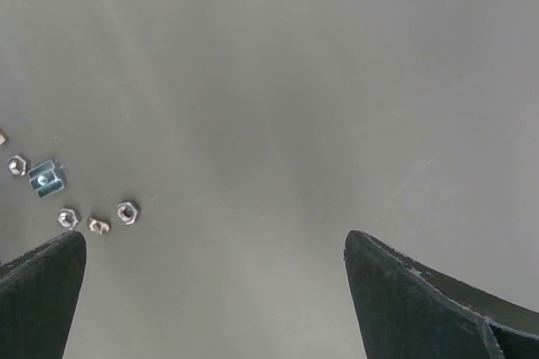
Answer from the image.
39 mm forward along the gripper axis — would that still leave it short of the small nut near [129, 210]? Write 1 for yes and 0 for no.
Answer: 1
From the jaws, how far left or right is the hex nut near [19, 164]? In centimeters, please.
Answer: left 13.0
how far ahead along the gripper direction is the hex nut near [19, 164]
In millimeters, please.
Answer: 111
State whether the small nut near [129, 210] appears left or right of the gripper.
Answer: left
